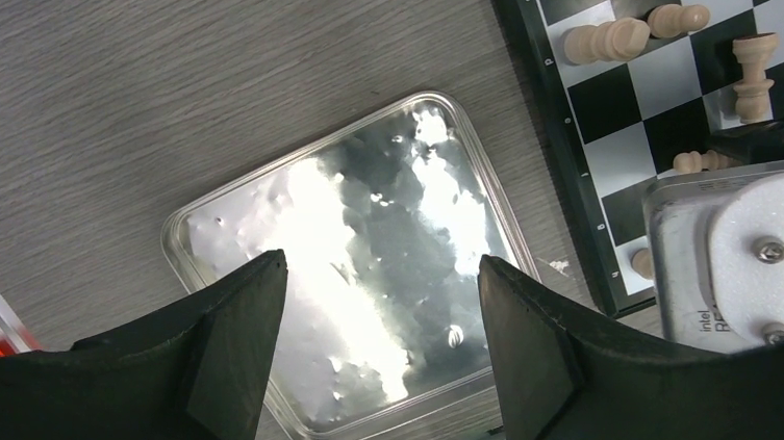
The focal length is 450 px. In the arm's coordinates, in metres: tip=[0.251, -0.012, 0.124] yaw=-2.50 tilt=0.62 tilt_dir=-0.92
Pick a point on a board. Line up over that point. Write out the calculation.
Board: pixel (635, 111)
Spot straight below the gripper: (382, 191)
Error right in the image ≈ 0.130 m
Error up in the image ≈ 0.045 m
Image right, in the arm's axes = (cos(yaw), sin(yaw)) = (cos(-2.50), sin(-2.50)) = (-0.801, -0.598)
Image up, in the arm's axes = (-sin(yaw), cos(yaw)) = (0.598, -0.801)
Move = error right · image right + error up · image up = 0.130 · (-0.801, -0.598) + 0.045 · (0.598, -0.801) = (-0.077, -0.114) m
New position = tip + move = (0.251, -0.012) + (-0.077, -0.114) = (0.174, -0.126) m
Distance to move = √((-0.077)² + (-0.114)²) = 0.138 m
Lined up to begin with (within 0.02 m)? 0.138 ≥ 0.02, so no
